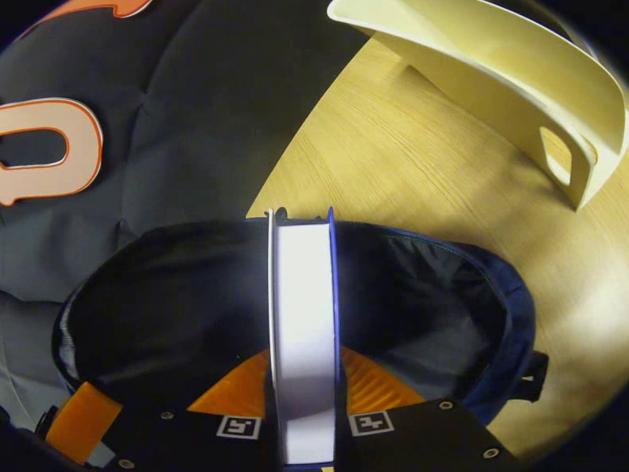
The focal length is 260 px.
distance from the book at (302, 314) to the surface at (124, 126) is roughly 44 cm
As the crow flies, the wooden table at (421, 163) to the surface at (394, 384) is 27 cm.
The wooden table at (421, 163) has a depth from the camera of 28 cm.
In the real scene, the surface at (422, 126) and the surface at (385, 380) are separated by 31 cm, point to point.
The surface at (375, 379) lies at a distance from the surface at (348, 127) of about 40 cm.
